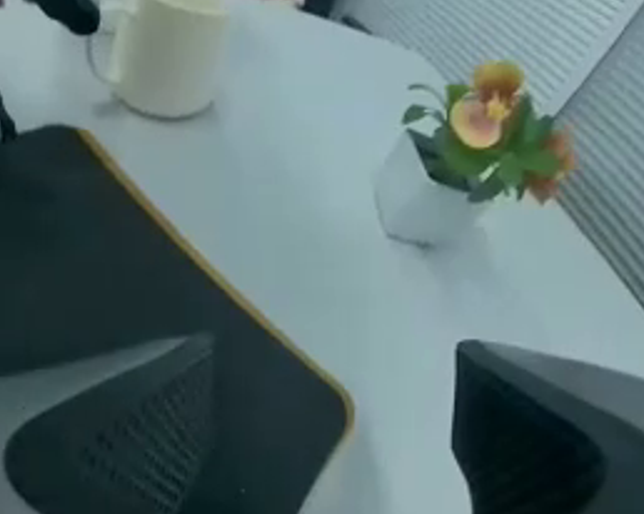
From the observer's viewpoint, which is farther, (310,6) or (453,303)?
(310,6)

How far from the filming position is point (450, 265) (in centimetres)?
30.4

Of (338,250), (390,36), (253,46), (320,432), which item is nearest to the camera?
(320,432)

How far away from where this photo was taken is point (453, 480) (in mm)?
192

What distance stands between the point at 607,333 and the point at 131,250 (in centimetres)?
43.2

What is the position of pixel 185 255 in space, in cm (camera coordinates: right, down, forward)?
(-7.5, 0.1, 20.6)

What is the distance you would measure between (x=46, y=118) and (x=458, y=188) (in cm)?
28.4

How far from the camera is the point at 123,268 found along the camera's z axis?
18.5cm

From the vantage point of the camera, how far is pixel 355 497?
0.170 m

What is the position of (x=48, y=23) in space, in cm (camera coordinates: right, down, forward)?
(-25.7, -19.7, 25.9)

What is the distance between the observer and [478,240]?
34.5 centimetres

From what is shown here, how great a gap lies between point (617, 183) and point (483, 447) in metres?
0.706

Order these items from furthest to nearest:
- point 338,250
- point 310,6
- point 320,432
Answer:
point 310,6, point 338,250, point 320,432

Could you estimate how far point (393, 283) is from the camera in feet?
0.873

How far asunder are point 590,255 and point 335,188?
370 mm

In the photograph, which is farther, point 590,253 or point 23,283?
point 590,253

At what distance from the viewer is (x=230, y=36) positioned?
385 mm

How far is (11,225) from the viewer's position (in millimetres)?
165

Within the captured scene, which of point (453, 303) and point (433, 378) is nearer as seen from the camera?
point (433, 378)

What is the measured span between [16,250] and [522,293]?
0.370 meters

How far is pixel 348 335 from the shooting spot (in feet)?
0.737

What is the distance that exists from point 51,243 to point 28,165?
0.187 feet

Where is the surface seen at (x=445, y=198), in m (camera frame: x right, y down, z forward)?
(0.085, -0.038, 0.250)
